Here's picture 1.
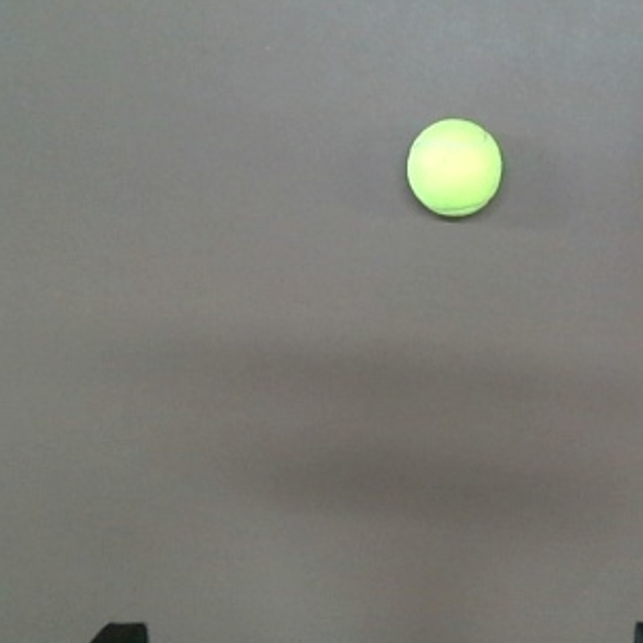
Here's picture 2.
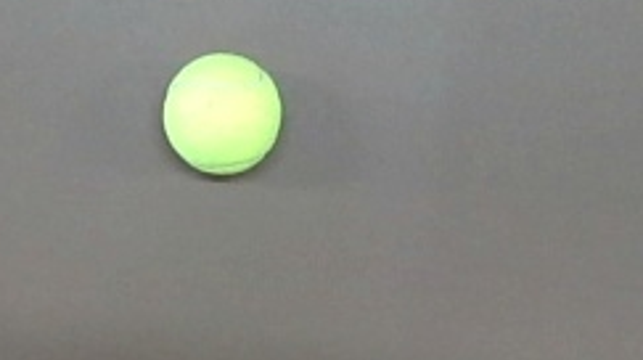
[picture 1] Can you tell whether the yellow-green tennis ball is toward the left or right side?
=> Right
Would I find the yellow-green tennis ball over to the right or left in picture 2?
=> Left
